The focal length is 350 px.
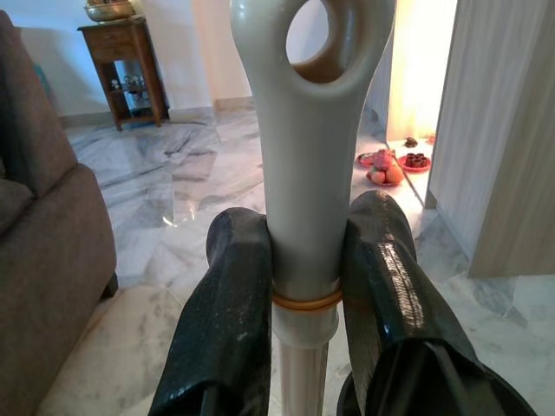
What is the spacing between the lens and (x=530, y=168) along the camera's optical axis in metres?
0.875

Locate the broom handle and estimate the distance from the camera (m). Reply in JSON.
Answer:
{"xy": [304, 164], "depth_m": 0.072}

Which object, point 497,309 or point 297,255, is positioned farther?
point 497,309

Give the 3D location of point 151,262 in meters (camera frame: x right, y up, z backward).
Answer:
(-0.465, -0.203, -1.289)

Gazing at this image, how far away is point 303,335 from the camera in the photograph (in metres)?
0.105

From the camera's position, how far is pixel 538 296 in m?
0.999

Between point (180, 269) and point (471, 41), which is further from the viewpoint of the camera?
point (180, 269)

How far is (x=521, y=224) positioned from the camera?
3.162ft

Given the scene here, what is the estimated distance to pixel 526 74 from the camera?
769mm

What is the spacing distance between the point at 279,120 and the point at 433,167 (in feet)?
4.493

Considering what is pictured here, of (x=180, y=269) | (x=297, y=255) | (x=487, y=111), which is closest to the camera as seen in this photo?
(x=297, y=255)

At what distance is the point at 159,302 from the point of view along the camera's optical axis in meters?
1.127

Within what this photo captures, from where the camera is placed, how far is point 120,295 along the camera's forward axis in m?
1.168

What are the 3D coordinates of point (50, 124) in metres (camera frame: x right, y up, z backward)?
(-0.571, 0.208, -0.882)

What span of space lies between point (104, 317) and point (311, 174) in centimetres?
120.8

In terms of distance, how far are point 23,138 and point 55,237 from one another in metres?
0.242

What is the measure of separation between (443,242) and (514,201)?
1.096 ft

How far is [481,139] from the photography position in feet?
3.128
